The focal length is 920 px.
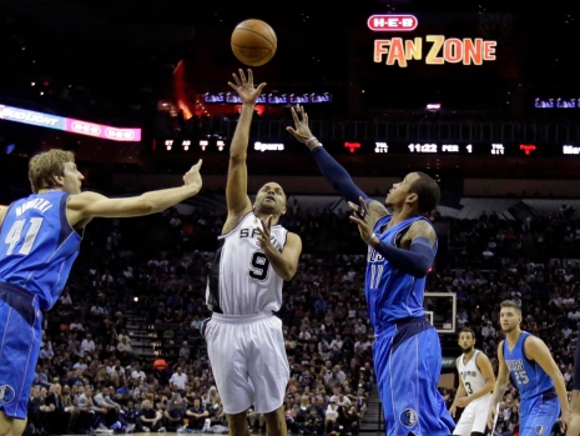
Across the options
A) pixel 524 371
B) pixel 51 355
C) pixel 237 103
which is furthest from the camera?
pixel 237 103

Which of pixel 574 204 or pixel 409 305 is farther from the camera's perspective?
pixel 574 204

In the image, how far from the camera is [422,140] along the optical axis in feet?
116

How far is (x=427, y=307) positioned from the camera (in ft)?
72.7

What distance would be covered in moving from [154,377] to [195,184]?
59.5 feet

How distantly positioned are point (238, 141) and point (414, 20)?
110 feet

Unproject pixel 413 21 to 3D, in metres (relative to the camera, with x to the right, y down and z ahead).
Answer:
(5.23, -8.29, 39.07)

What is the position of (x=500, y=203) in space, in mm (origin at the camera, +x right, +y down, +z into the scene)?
(8218, -584, 36015)

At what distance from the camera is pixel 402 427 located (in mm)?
5654

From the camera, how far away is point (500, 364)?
9701 mm

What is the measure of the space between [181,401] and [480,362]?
1074 cm

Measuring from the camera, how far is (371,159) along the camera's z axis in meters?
37.4

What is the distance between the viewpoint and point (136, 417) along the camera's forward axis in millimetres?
20395

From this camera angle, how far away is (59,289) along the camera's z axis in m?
5.56

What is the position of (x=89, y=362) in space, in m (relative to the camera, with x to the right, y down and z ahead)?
(-4.97, 3.58, 22.73)

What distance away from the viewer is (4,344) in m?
5.14

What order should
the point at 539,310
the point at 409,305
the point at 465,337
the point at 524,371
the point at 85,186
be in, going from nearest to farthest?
the point at 409,305
the point at 524,371
the point at 465,337
the point at 539,310
the point at 85,186

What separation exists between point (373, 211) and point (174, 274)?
24.1 m

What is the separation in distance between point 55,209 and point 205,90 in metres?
36.9

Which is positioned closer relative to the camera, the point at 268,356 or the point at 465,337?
the point at 268,356

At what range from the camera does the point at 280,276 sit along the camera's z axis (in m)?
6.77

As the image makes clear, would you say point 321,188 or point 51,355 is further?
point 321,188

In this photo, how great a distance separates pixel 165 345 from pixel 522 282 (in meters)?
11.6
